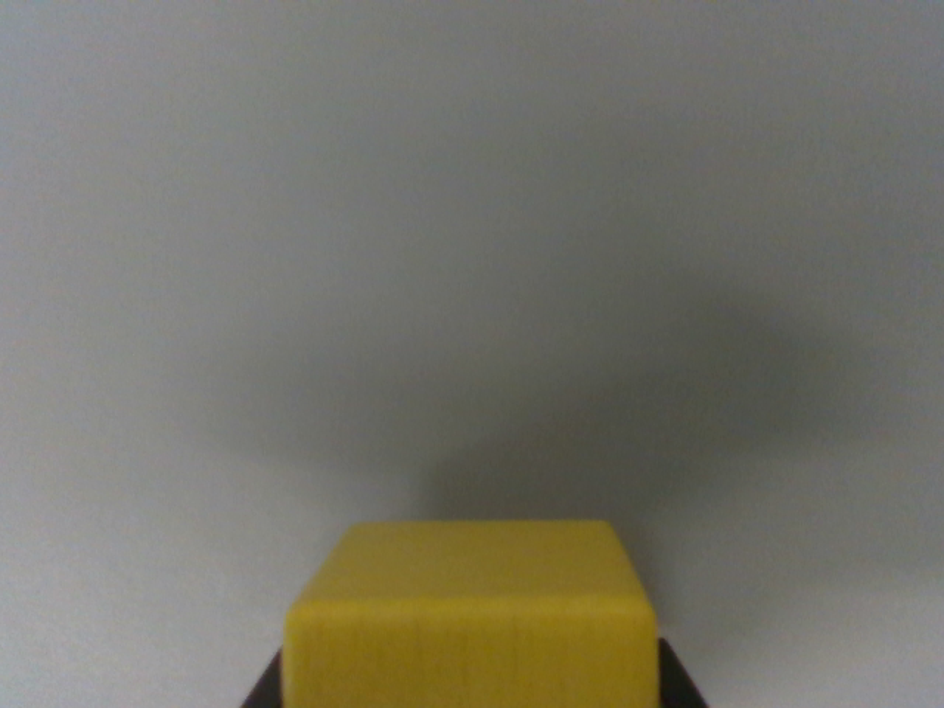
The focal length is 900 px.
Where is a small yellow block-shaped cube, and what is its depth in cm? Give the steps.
Location: (428, 612)
Edge pixels: (288, 614), (654, 614)
Size in the image = 654 - 288 = 366 px
Actual size ≈ 4.3 cm
Depth = focal length · actual size / size in the image = 900 · 4.3 / 366 = 10.6 cm
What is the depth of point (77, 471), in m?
0.167
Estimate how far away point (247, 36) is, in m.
0.160
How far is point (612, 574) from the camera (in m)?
0.115
